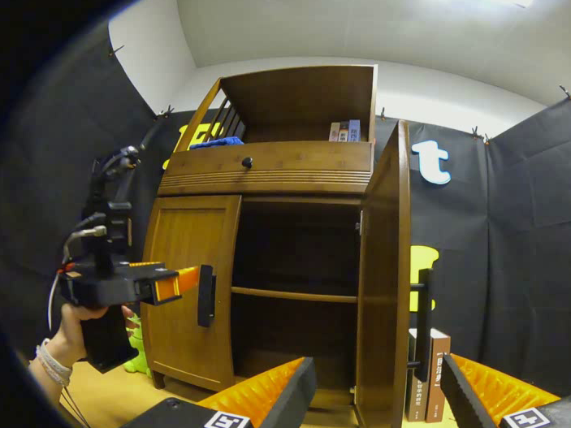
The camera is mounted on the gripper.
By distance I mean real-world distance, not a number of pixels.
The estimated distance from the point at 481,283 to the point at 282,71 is 53.3 in.
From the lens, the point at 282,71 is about 34.3 in away.
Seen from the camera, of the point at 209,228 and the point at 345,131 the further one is the point at 345,131.
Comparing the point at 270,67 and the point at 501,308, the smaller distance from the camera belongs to the point at 501,308.
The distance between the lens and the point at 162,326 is 22.1 in.
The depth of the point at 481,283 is 35.5 in.
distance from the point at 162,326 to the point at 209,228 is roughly 12.2 in
